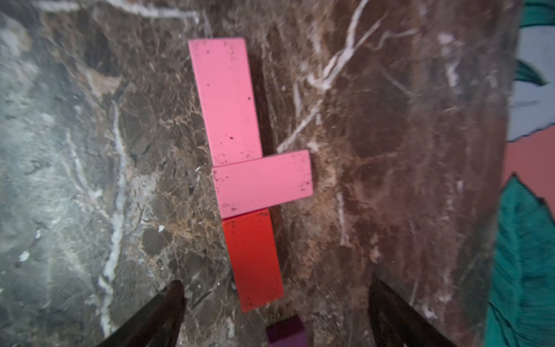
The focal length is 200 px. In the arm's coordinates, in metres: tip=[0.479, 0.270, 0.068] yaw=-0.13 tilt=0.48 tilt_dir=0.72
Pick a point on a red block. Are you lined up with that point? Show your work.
Red block: at (253, 258)
Going straight down, the gripper lands at: (259, 255)
Offset right in the image ≈ -0.004 m
Offset up in the image ≈ -0.002 m
Image right, in the arm's axes = (cos(yaw), sin(yaw)) = (cos(-0.13), sin(-0.13)) = (0.992, -0.130)
Image up, in the arm's axes = (-sin(yaw), cos(yaw)) = (0.130, 0.992)
Move = offset right · image right + offset up · image up = -0.004 · (0.992, -0.130) + (-0.002) · (0.130, 0.992) = (-0.004, -0.001) m
New position = tip + move = (0.479, 0.270) + (-0.004, -0.001) = (0.475, 0.269) m
Distance to move = √((-0.004)² + (-0.001)²) = 0.004 m
Lined up (within 0.02 m)? 0.004 < 0.02, so yes
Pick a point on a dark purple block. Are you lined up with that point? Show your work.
Dark purple block: at (287, 333)
Going straight down, the gripper lands at: (259, 255)
Offset right in the image ≈ 0.022 m
Offset up in the image ≈ -0.063 m
Image right, in the arm's axes = (cos(yaw), sin(yaw)) = (cos(-0.13), sin(-0.13)) = (0.992, -0.130)
Image up, in the arm's axes = (-sin(yaw), cos(yaw)) = (0.130, 0.992)
Move = offset right · image right + offset up · image up = 0.022 · (0.992, -0.130) + (-0.063) · (0.130, 0.992) = (0.014, -0.065) m
New position = tip + move = (0.479, 0.270) + (0.014, -0.065) = (0.493, 0.205) m
Distance to move = √(0.014² + (-0.065)²) = 0.066 m
Lined up (within 0.02 m)? 0.066 ≥ 0.02, so no
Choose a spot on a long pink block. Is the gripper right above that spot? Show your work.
Long pink block: at (225, 102)
Going straight down, the gripper lands at: (259, 255)
Offset right in the image ≈ -0.019 m
Offset up in the image ≈ 0.087 m
Image right, in the arm's axes = (cos(yaw), sin(yaw)) = (cos(-0.13), sin(-0.13)) = (0.992, -0.130)
Image up, in the arm's axes = (-sin(yaw), cos(yaw)) = (0.130, 0.992)
Move = offset right · image right + offset up · image up = -0.019 · (0.992, -0.130) + 0.087 · (0.130, 0.992) = (-0.008, 0.089) m
New position = tip + move = (0.479, 0.270) + (-0.008, 0.089) = (0.471, 0.359) m
Distance to move = √((-0.008)² + 0.089²) = 0.089 m
Lined up (within 0.02 m)? 0.089 ≥ 0.02, so no
